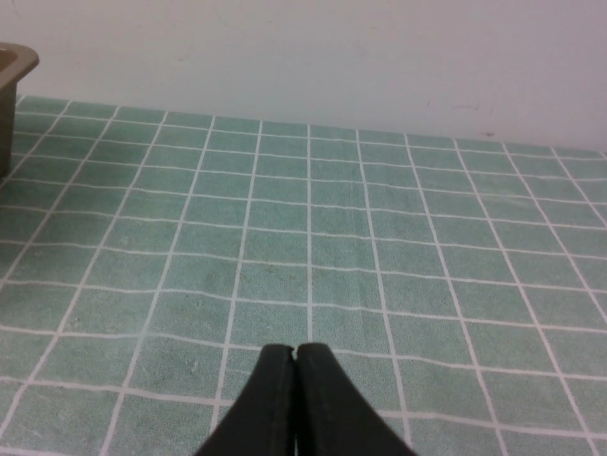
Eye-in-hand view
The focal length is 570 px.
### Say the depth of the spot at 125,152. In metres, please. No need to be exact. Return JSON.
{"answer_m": 0.50}

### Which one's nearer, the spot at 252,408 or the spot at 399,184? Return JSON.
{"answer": "spot at 252,408"}

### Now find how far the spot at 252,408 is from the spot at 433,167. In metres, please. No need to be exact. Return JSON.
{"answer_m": 0.47}

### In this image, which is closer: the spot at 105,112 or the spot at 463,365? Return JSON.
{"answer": "spot at 463,365"}

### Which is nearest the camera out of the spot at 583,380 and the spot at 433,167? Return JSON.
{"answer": "spot at 583,380"}

